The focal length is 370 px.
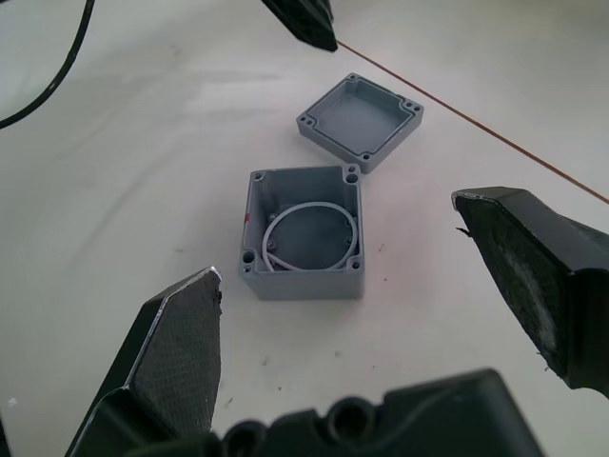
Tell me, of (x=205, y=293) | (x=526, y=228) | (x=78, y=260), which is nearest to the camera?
(x=526, y=228)

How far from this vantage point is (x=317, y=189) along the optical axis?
0.792 ft

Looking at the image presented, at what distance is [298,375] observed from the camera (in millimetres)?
203

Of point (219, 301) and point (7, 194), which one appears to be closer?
point (219, 301)

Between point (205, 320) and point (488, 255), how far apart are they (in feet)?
0.232

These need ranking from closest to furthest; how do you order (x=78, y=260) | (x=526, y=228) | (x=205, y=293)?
(x=526, y=228), (x=205, y=293), (x=78, y=260)

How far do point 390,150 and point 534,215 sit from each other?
0.224 metres

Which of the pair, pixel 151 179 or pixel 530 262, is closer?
pixel 530 262

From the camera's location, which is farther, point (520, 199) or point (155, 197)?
point (155, 197)

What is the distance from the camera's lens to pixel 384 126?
0.299 m

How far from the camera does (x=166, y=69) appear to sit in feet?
1.129

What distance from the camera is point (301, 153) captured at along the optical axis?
284 millimetres

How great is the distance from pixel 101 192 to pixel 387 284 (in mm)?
221

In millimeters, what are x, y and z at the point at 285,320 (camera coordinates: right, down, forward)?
(-12, 55, 216)

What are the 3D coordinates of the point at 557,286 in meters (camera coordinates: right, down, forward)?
(0.043, 0.010, 0.064)

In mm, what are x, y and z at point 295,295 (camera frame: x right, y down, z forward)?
(-6, 41, 217)

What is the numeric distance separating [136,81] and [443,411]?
0.380 m

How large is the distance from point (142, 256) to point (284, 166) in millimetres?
119

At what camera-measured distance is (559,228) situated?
67 millimetres

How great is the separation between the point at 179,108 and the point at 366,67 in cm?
17.3

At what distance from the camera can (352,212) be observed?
0.783 ft

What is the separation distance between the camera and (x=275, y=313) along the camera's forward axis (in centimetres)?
21.7

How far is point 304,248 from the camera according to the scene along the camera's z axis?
0.229 meters
